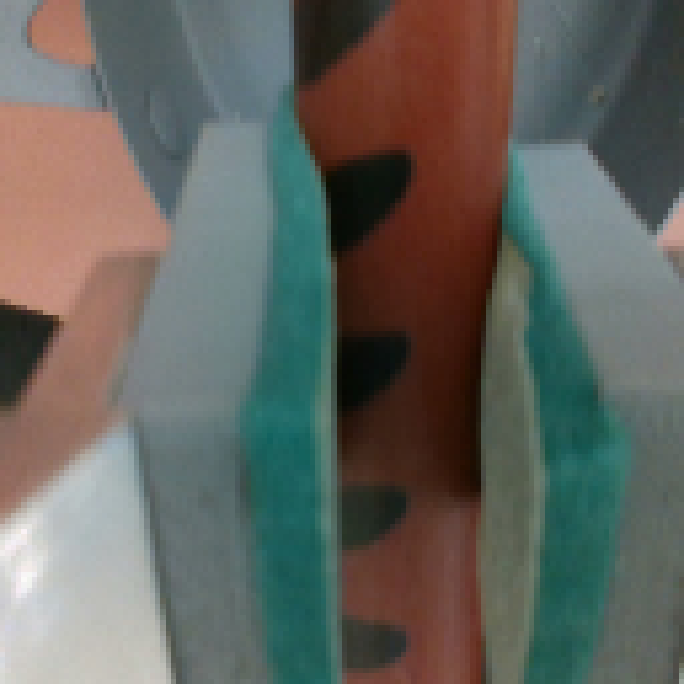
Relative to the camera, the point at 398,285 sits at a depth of 74 millimetres.
